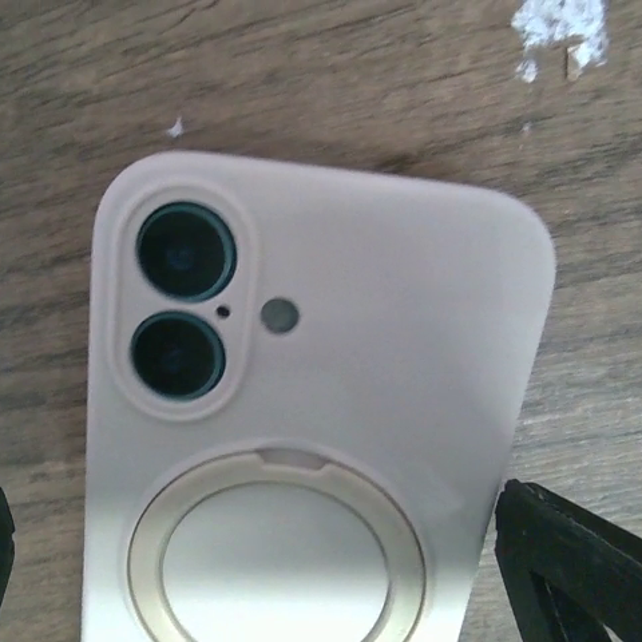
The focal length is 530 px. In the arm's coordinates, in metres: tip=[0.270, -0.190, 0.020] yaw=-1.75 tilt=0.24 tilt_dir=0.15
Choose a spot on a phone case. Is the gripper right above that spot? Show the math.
Phone case: at (308, 500)
Going straight down, the gripper lands at: (253, 514)
Offset right in the picture ≈ 0.010 m
Offset up in the picture ≈ 0.003 m
Picture right, in the arm's axes = (cos(yaw), sin(yaw)) = (cos(-1.75), sin(-1.75)) = (-0.178, -0.984)
Picture up, in the arm's axes = (-sin(yaw), cos(yaw)) = (0.984, -0.178)
Move = offset right × picture right + offset up × picture up = 0.010 × (-0.178, -0.984) + 0.003 × (0.984, -0.178) = (0.001, -0.010) m
Target = tip + move = (0.270, -0.190) + (0.001, -0.010) = (0.271, -0.200) m
Distance to move = √(0.001² + (-0.010)²) = 0.010 m
Lined up (within 0.02 m)? 0.010 < 0.02, so yes
